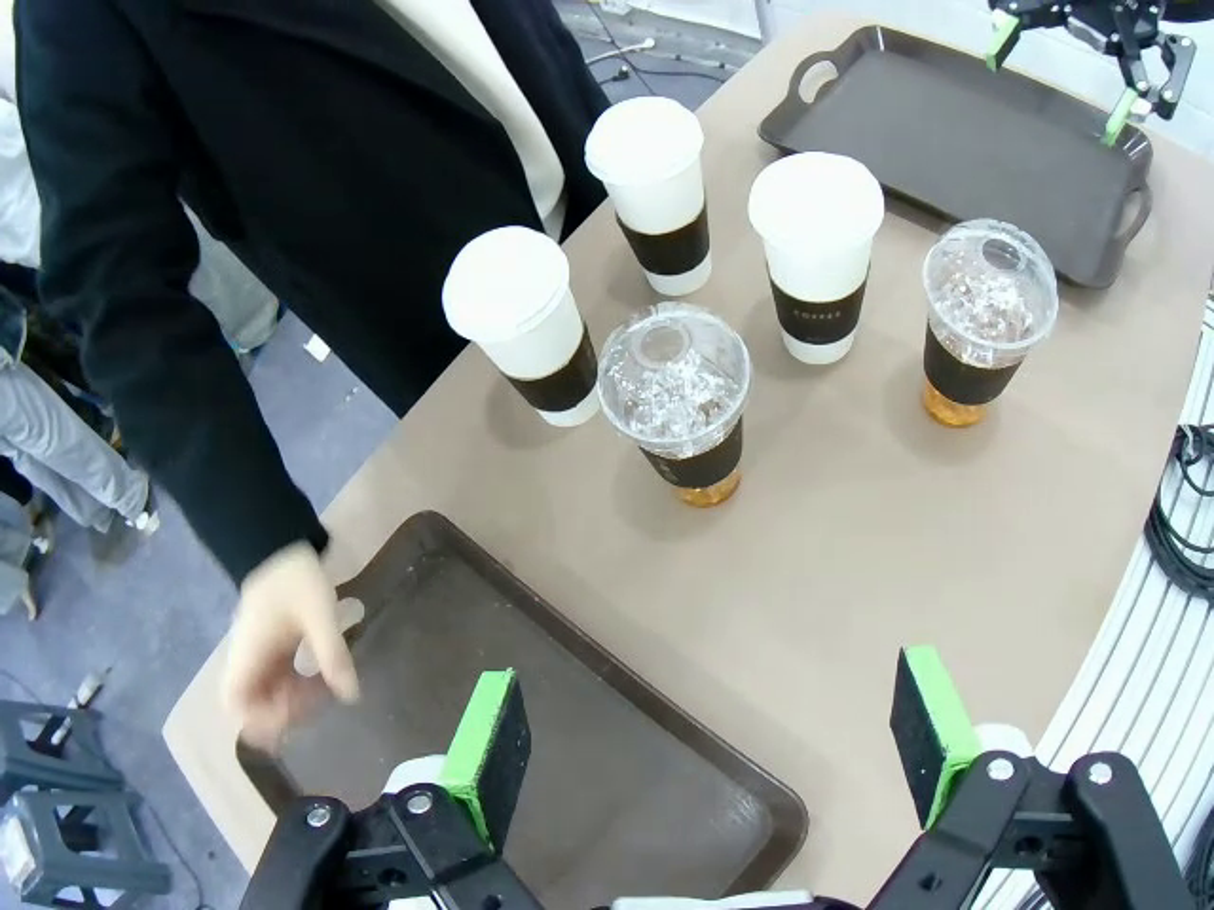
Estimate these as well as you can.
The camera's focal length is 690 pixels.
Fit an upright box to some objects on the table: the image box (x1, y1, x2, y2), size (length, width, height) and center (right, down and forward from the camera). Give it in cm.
1. clear plastic cup: [922, 220, 1058, 427]; [9.0, 8.7, 15.7]; [25.8, -7.7, 43.4] cm
2. clear plastic cup: [599, 303, 751, 506]; [8.8, 7.5, 16.8]; [5.7, -1.6, 45.5] cm
3. white paper cup: [749, 152, 884, 364]; [8.5, 7.6, 16.8]; [15.5, -13.5, 48.5] cm
4. white paper cup: [586, 97, 711, 296]; [8.2, 7.5, 16.8]; [4.7, -20.5, 54.9] cm

